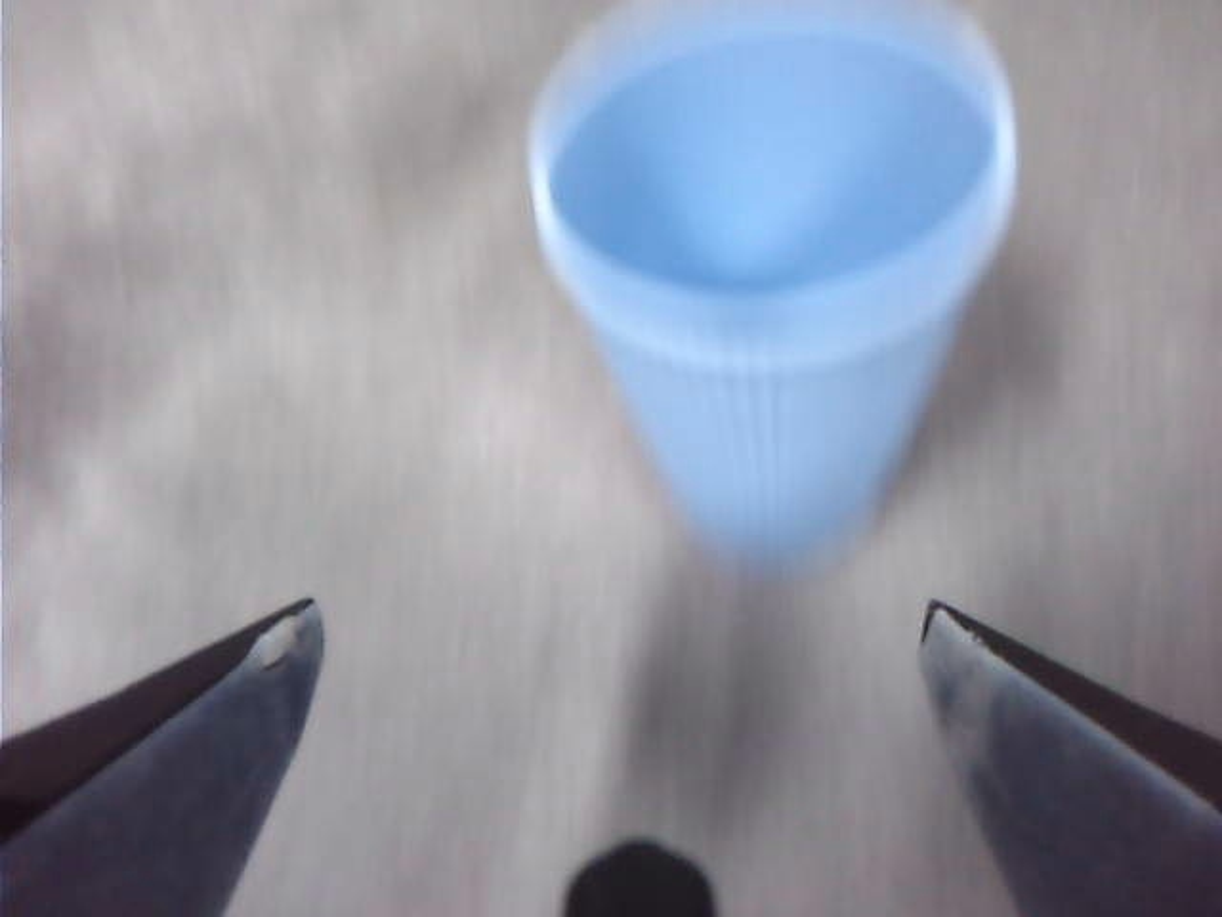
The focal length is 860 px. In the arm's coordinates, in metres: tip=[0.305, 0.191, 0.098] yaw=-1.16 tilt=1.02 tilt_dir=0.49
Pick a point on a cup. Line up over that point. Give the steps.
Cup: pixel (774, 182)
Going straight down, the gripper lands at: (667, 784)
Offset right in the picture ≈ 0.033 m
Offset up in the picture ≈ 0.103 m
Picture right, in the arm's axes = (cos(yaw), sin(yaw)) = (cos(-1.16), sin(-1.16)) = (0.399, -0.917)
Picture up, in the arm's axes = (-sin(yaw), cos(yaw)) = (0.917, 0.399)
Move = offset right · picture right + offset up · picture up = 0.033 · (0.399, -0.917) + 0.103 · (0.917, 0.399) = (0.108, 0.011) m
Target = tip + move = (0.305, 0.191) + (0.108, 0.011) = (0.413, 0.202) m
Distance to move = √(0.108² + 0.011²) = 0.109 m
Lined up already (within 0.02 m)? 0.109 ≥ 0.02, so no
